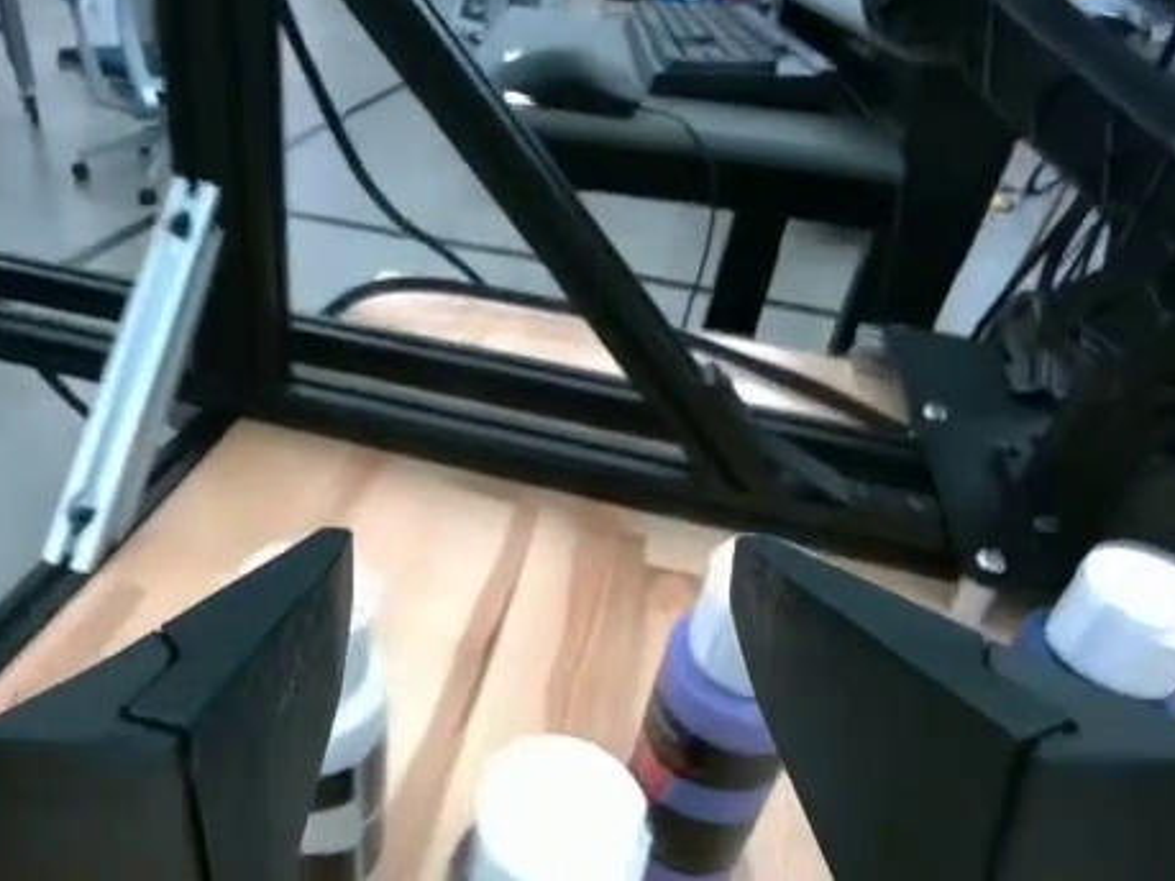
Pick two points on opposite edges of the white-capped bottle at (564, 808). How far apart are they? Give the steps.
Real size: about 2.7 cm
Endpoints: (474, 808), (646, 808)
Size in the image = 646 - 474 = 172 px
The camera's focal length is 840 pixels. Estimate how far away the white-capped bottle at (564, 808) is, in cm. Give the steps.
Depth = focal length * real size / size in the image = 840 * 2.7 / 172 = 13.2 cm
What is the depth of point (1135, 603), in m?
0.179
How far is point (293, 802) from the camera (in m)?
0.084
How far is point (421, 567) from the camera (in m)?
0.313
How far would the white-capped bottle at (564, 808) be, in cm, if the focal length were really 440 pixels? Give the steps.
Depth = focal length * real size / size in the image = 440 * 2.7 / 172 = 6.9 cm
